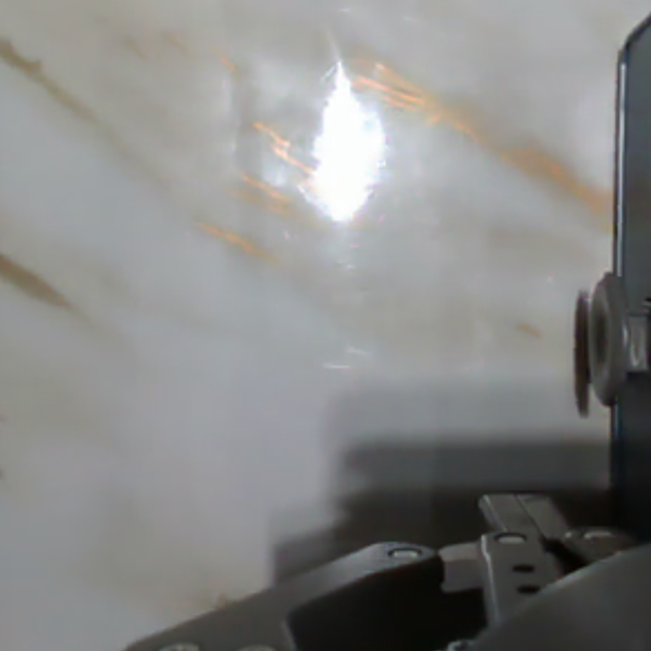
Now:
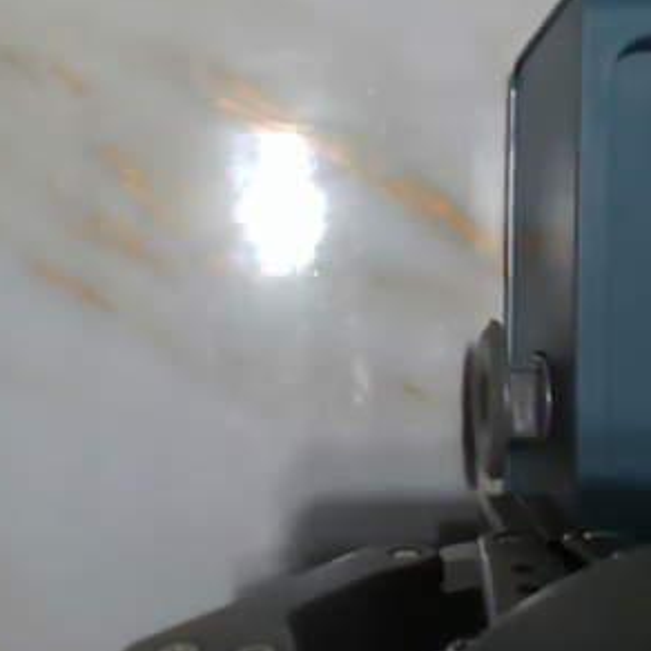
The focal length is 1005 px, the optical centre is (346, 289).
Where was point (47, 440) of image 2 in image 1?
[214, 373]
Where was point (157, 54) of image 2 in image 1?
[301, 35]
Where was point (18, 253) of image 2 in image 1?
[186, 212]
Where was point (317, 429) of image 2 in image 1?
[444, 365]
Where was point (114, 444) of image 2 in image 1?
[270, 377]
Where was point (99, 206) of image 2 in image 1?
[253, 171]
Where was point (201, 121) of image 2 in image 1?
[341, 95]
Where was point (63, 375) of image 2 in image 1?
[226, 318]
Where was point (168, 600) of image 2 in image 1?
[318, 509]
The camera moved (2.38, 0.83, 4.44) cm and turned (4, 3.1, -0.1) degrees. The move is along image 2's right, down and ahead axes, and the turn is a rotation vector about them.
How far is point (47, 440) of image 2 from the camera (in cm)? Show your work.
In image 1: (214, 373)
Lens distortion: small
Without the rotation = (214, 373) rotated by (-4, -3.1, 0.1) degrees = (157, 445)
Disparity in x = 157 − 47 = 110 px
Pixels from centre = 157 − 346 = -189 px
Depth = (focal length × move right − pixels from centre × move ahead) / disparity = (1005 × 2.38 − (-189) × 4.44) / 110 = (2391.9 − (-839.16)) / 110 = 3231.06 / 110 = 29.4 cm
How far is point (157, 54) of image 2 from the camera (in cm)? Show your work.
In image 1: (301, 35)
Lens distortion: small
Without the rotation = (301, 35) rotated by (-4, -3.1, 0.1) degrees = (248, 108)
Disparity in x = 248 − 157 = 91 px
Pixels from centre = 248 − 346 = -98 px
Depth = (focal length × move right − pixels from centre × move ahead) / disparity = (1005 × 2.38 − (-98) × 4.44) / 91 = (2391.9 − (-435.12)) / 91 = 2827.02 / 91 = 31.1 cm
